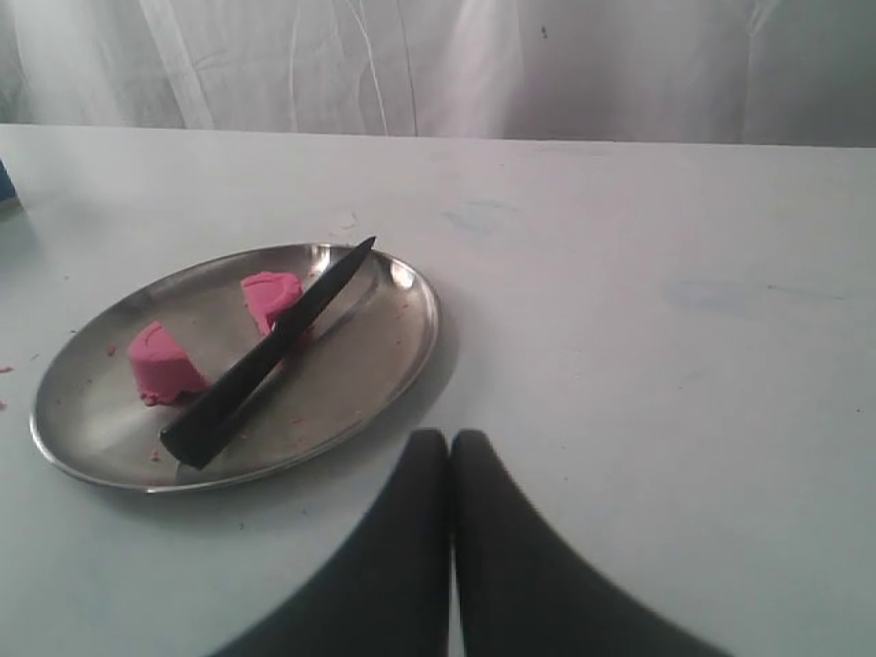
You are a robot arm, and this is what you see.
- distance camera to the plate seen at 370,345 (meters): 0.433
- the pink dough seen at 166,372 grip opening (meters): 0.035
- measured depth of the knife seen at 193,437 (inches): 13.8
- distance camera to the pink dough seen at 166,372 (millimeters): 411
